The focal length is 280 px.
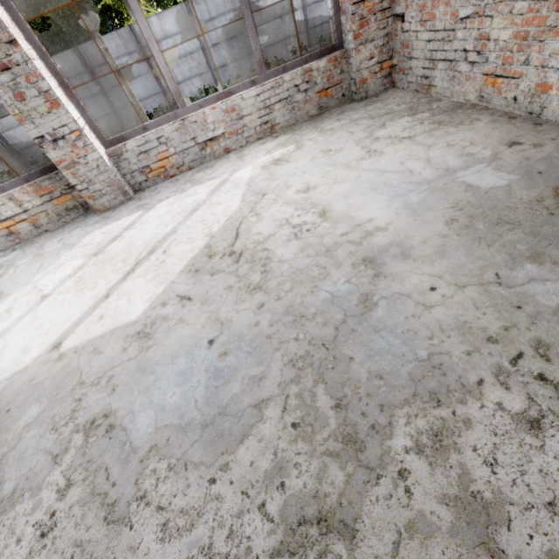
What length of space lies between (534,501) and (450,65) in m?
4.31

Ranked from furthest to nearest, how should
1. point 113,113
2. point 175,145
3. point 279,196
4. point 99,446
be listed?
point 113,113 → point 175,145 → point 279,196 → point 99,446

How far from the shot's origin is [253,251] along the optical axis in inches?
102

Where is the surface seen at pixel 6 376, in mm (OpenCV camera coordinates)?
(-2327, 823, 2383)

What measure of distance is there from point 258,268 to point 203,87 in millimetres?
17323

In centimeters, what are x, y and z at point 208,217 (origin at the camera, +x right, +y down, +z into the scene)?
(-84, -72, 329)

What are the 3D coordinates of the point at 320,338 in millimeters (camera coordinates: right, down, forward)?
(257, 373, 1770)

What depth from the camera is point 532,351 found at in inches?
54.4

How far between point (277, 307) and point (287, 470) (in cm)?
101

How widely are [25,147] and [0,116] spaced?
1519 mm

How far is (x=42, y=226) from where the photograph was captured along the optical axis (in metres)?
4.44

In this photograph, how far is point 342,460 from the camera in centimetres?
130

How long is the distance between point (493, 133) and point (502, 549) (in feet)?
10.8

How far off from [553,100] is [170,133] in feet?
14.7

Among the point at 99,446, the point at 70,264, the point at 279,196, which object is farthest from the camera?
the point at 70,264

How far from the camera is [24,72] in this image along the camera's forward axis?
10.5 ft

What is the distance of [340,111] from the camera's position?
4.46 meters

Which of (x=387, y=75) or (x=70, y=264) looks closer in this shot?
(x=70, y=264)

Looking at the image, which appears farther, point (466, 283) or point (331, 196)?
point (331, 196)

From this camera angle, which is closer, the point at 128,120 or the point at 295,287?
the point at 295,287

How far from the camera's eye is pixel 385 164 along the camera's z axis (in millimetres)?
2969

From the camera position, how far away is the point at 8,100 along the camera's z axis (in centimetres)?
330

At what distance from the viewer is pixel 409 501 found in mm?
1139
